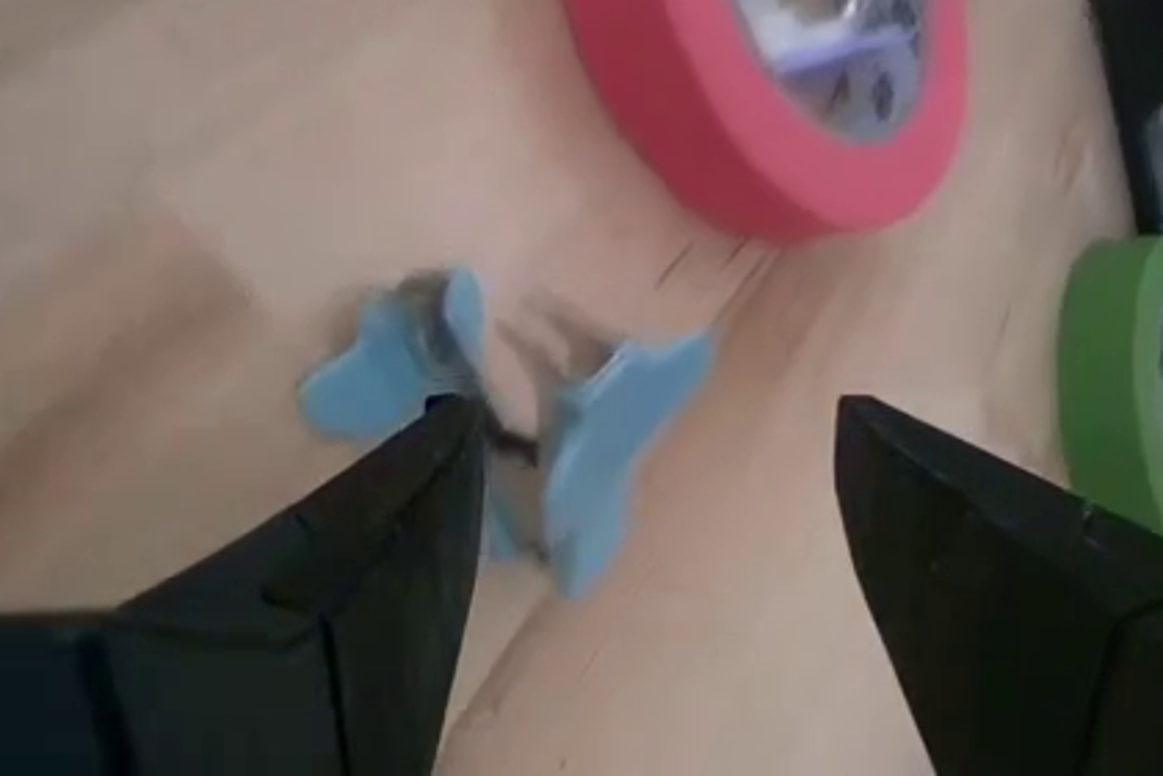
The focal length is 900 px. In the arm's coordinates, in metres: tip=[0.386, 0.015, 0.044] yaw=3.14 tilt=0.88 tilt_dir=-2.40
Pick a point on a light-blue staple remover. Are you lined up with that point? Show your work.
Light-blue staple remover: pixel (509, 432)
Where the gripper would land if it went straight down: (619, 443)
Gap right in the picture: about 0.002 m
Gap up in the picture: about 0.003 m
Picture right, in the arm's axes = (cos(yaw), sin(yaw)) = (cos(3.14), sin(3.14)) = (-1.000, 0.002)
Picture up, in the arm's axes = (-sin(yaw), cos(yaw)) = (-0.002, -1.000)
Move = gap right * picture right + gap up * picture up = 0.002 * (-1.000, 0.002) + 0.003 * (-0.002, -1.000) = (-0.002, -0.003) m
Goal = tip + move = (0.386, 0.015) + (-0.002, -0.003) = (0.384, 0.012) m
Length of the move = sqrt((-0.002)^2 + (-0.003)^2) = 0.004 m
Lined up (within 0.02 m)? 0.004 < 0.02, so yes
